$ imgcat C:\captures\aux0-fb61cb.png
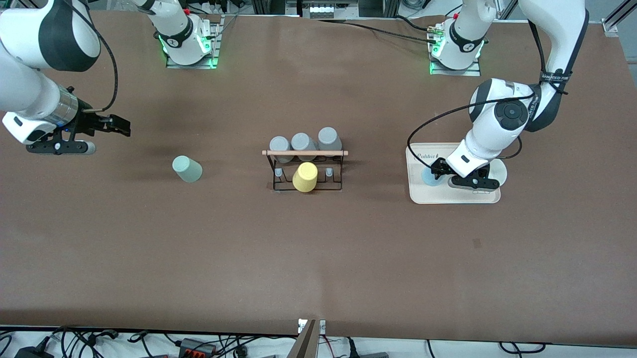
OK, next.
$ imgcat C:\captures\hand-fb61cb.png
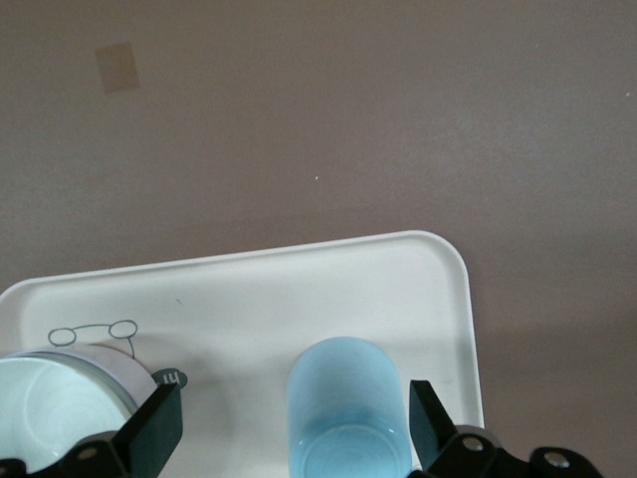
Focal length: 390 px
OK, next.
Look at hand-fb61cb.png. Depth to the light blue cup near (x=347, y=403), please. 0.170 meters
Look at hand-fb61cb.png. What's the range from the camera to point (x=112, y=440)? 0.114 meters
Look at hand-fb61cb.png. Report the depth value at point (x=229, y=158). 0.249 meters
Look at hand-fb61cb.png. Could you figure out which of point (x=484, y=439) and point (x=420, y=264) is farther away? point (x=420, y=264)
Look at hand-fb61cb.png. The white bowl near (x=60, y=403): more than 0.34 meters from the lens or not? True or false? false
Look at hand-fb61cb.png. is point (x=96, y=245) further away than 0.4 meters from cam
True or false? false
